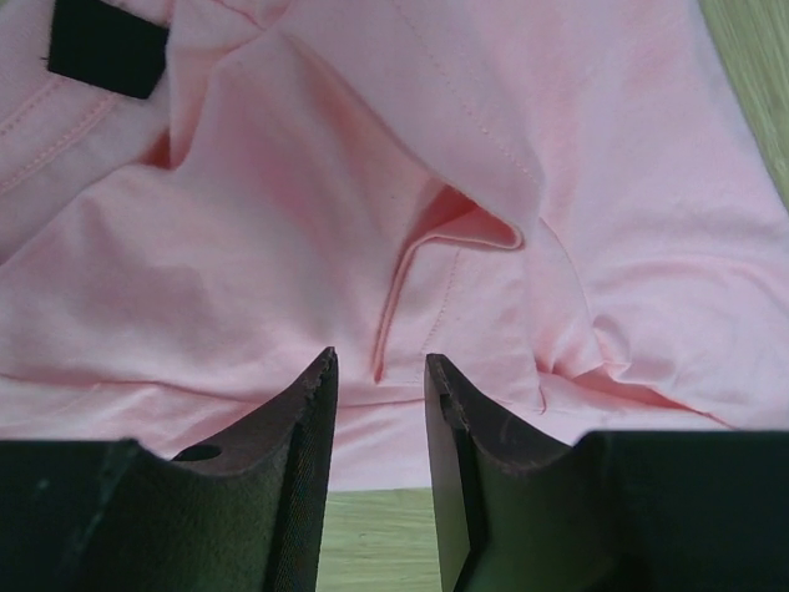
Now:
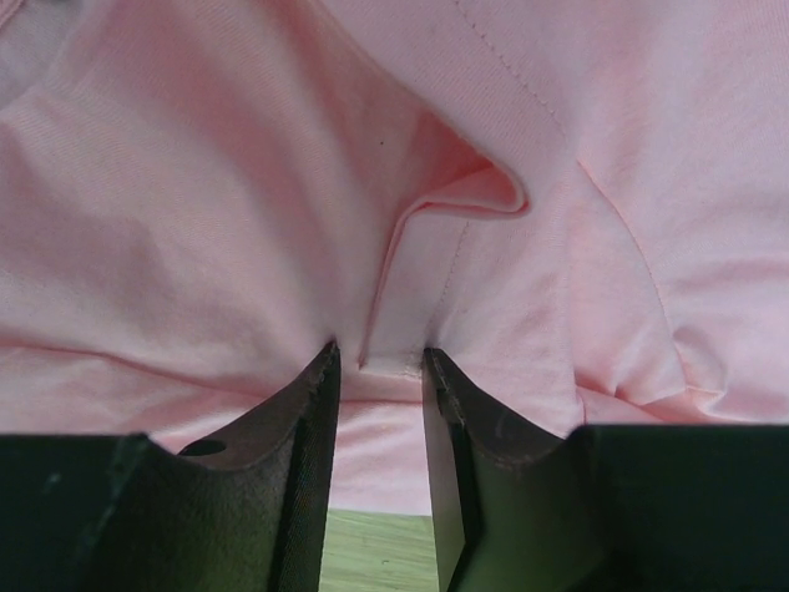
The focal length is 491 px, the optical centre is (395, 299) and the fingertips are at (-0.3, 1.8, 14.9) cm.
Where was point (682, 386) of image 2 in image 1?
[600, 362]
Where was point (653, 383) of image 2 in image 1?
[579, 360]
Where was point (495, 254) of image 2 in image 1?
[478, 272]
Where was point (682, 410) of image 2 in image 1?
[600, 380]
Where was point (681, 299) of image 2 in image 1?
[599, 296]
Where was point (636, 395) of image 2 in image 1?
[568, 371]
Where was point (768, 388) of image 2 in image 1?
[660, 356]
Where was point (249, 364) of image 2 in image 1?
[275, 378]
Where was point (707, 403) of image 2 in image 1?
[617, 372]
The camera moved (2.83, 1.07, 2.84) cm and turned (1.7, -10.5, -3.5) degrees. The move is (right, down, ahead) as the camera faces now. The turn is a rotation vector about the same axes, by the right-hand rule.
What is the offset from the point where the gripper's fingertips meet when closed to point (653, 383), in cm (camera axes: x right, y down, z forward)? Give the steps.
Same point in image 1: (579, 360)
Lens distortion: small
With the camera's turn undone = (579, 360) rotated by (-1.7, 10.5, 3.5) degrees = (687, 396)
Parallax in x = 687 − 653 = 34 px
Pixels from centre = 687 − 395 = 292 px
Depth = (focal length × move right − pixels from centre × move ahead) / parallax = (491 × 2.83 − 292 × 2.84) / 34 = (1389.53 − 829.28) / 34 = 560.25 / 34 = 16.5 cm
Right of the camera = (x − centre x) × depth / focal length = (653 − 395) × 16.5 / 491 = 8.7 cm
Down from the camera = (y − centre y) × depth / focal length = (383 − 299) × 16.5 / 491 = 2.8 cm
From the fingertips = (right, down, depth) − fingertips = (8.7, 2.8, 16.5) − (-0.3, 1.8, 14.9) = (9.0, 1.0, 1.6) cm
Is that point where the fingertips would close? no
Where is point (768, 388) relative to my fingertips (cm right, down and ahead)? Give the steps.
Same point in image 1: (660, 356)
Lens distortion: small, but the parallax is too slight for a reliable depth
Depth ≈ 20.0 cm
Right of the camera ≈ 15.4 cm
Down from the camera ≈ 3.7 cm
From the fingertips = (right, down, depth) − fingertips = (15.4, 3.7, 20.0) − (-0.3, 1.8, 14.9) = (15.7, 1.9, 5.1) cm
Is that point where the fingertips would close? no
